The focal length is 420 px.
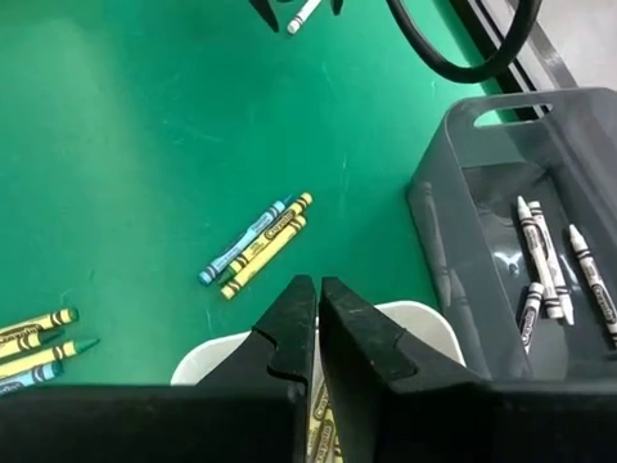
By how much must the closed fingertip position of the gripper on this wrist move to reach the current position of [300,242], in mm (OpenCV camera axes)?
(-10, -10, 187)

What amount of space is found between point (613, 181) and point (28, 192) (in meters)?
0.407

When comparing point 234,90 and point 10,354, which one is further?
point 234,90

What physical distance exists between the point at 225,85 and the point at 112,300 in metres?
0.188

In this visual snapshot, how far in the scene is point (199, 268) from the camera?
279 mm

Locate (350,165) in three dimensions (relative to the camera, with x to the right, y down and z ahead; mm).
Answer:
(32, -51, 326)

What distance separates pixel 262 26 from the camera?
36.2 cm

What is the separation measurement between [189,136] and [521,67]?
29.0 centimetres

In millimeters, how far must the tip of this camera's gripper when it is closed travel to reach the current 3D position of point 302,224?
187

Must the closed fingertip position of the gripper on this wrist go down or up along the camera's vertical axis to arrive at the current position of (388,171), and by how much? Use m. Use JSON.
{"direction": "up", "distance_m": 0.064}

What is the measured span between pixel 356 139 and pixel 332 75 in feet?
0.213

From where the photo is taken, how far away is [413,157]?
13.27 inches

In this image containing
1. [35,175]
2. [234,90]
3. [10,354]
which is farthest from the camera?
[234,90]

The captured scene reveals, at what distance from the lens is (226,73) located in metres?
0.338

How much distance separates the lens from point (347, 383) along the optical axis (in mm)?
80

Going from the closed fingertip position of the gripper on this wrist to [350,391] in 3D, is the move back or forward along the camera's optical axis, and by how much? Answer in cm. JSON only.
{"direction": "back", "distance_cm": 3.1}

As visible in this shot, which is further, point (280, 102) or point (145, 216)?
point (280, 102)

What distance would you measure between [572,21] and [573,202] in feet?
5.807

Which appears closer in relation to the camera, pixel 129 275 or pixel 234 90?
pixel 129 275

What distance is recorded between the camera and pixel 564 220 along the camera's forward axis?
0.330 meters

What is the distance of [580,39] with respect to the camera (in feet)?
5.390

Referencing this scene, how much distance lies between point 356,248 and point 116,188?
17.7 centimetres

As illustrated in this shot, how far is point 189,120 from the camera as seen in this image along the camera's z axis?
0.318m

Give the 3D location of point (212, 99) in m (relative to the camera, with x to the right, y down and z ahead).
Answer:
(-0.076, -0.105, 0.327)

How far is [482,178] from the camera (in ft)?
1.090

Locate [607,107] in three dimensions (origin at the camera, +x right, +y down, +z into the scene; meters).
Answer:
(0.194, -0.081, 0.280)

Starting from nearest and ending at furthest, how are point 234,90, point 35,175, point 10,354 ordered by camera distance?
point 10,354 < point 35,175 < point 234,90
